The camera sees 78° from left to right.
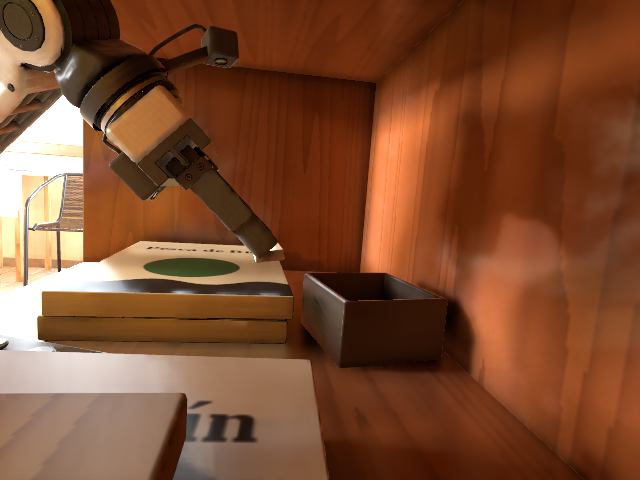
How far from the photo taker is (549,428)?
0.215 metres

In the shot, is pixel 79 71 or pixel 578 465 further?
pixel 79 71

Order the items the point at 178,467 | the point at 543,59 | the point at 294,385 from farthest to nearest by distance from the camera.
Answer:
1. the point at 543,59
2. the point at 294,385
3. the point at 178,467

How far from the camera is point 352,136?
1.987 ft

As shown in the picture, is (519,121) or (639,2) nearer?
(639,2)

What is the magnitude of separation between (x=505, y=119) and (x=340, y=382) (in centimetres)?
21.2

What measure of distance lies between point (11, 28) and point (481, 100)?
32.8 cm

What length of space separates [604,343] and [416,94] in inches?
12.90

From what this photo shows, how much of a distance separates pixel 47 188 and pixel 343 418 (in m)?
3.481

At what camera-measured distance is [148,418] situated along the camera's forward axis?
0.104m

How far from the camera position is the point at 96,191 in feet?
1.854

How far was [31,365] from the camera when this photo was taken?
0.560 feet

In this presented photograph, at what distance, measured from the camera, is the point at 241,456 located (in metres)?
0.123

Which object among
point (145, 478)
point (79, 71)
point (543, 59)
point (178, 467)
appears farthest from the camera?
point (79, 71)

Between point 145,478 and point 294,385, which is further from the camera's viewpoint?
point 294,385

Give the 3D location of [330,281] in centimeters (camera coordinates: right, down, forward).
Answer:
(1.0, 4.0, 37.9)

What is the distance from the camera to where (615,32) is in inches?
7.37

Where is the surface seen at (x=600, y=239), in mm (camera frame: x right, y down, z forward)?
(134, 0, 189)

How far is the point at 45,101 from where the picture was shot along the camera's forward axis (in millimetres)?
339

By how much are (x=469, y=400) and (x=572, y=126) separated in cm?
17.5

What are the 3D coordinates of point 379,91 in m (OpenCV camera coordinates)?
(0.088, -0.219, 0.582)

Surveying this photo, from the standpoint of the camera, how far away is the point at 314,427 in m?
0.141

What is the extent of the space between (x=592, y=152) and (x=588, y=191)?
19 mm
